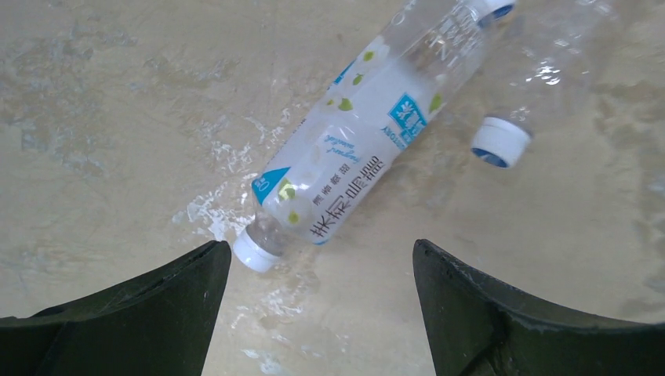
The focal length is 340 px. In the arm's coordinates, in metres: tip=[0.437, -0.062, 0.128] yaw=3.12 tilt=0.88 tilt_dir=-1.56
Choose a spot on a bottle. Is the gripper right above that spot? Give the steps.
Bottle: pixel (387, 95)
Spot straight below the gripper: (327, 234)
Error right in the image ≈ 0.033 m
Error up in the image ≈ 0.079 m
Image right, in the arm's axes = (cos(yaw), sin(yaw)) = (cos(3.12), sin(3.12)) = (-1.000, 0.022)
Image up, in the arm's axes = (-sin(yaw), cos(yaw)) = (-0.022, -1.000)
Move = error right * image right + error up * image up = 0.033 * (-1.000, 0.022) + 0.079 * (-0.022, -1.000) = (-0.035, -0.078) m
Target = tip + move = (0.437, -0.062) + (-0.035, -0.078) = (0.402, -0.140) m
Length of the move = sqrt((-0.035)^2 + (-0.078)^2) = 0.085 m
Lined up (within 0.02 m)? 0.085 >= 0.02, so no
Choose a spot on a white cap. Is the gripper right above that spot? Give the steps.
White cap: pixel (502, 140)
Spot straight below the gripper: (327, 234)
Error right in the image ≈ 0.105 m
Error up in the image ≈ 0.057 m
Image right, in the arm's axes = (cos(yaw), sin(yaw)) = (cos(3.12), sin(3.12)) = (-1.000, 0.022)
Image up, in the arm's axes = (-sin(yaw), cos(yaw)) = (-0.022, -1.000)
Move = error right * image right + error up * image up = 0.105 * (-1.000, 0.022) + 0.057 * (-0.022, -1.000) = (-0.106, -0.055) m
Target = tip + move = (0.437, -0.062) + (-0.106, -0.055) = (0.331, -0.117) m
Length of the move = sqrt((-0.106)^2 + (-0.055)^2) = 0.119 m
Lined up (within 0.02 m)? 0.119 >= 0.02, so no
